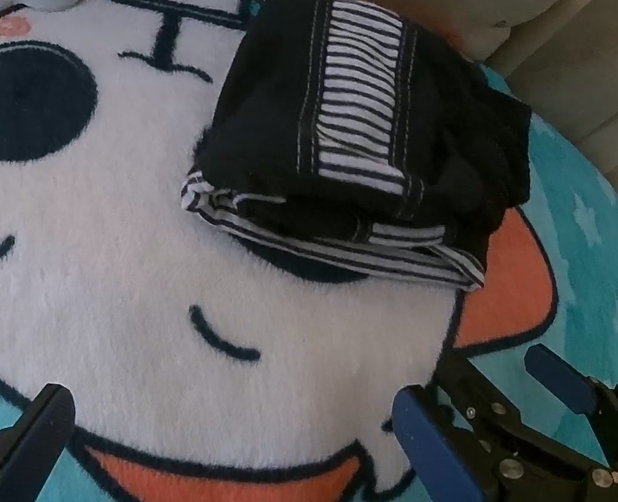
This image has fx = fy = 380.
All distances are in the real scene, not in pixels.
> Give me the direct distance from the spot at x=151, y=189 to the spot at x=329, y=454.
142 millimeters
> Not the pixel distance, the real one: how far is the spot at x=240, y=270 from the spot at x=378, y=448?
105 millimeters
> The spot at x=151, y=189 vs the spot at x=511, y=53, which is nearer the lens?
the spot at x=151, y=189
